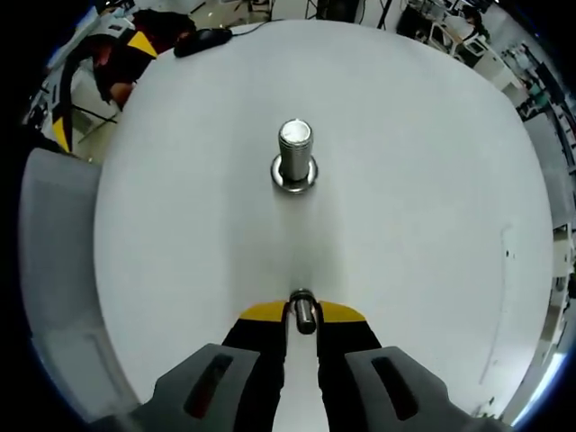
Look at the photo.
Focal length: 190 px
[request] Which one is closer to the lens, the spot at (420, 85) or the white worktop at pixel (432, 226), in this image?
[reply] The white worktop at pixel (432, 226)
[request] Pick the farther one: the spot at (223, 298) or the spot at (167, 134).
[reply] The spot at (167, 134)
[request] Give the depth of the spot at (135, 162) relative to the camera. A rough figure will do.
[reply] 6 in
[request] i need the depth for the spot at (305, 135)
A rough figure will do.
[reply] 4 in
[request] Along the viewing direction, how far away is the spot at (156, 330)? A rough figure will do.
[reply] 5 in
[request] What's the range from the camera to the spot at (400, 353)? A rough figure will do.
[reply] 2 in
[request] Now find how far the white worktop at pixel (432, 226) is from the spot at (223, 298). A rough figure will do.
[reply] 8 in
